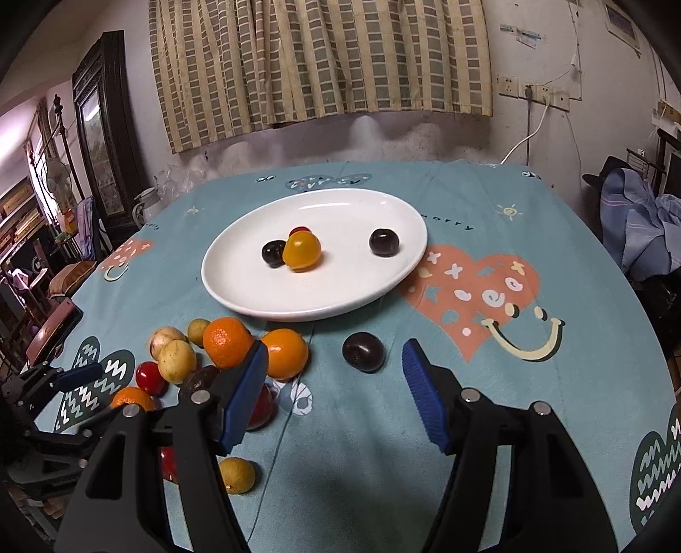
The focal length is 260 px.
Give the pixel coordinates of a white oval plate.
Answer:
(341,298)

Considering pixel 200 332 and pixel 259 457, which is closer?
pixel 259 457

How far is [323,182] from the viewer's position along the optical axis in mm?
471

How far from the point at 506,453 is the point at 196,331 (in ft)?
0.85

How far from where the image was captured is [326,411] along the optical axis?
0.524 ft

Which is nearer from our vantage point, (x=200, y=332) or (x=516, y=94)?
(x=200, y=332)

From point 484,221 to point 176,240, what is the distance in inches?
19.43

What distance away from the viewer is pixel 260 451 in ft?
0.46

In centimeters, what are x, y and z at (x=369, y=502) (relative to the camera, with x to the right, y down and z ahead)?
(1.9, 12.8, 10.8)

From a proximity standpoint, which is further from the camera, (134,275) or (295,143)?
(295,143)

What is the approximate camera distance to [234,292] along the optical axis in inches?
10.20

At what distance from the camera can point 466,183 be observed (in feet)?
1.30

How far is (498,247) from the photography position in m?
0.25

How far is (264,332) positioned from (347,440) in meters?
0.12

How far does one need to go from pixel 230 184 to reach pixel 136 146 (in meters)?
1.24

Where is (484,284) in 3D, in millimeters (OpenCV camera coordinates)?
(137, 6, 214)

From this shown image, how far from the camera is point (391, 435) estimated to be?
140 millimetres

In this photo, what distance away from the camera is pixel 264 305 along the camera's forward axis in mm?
246
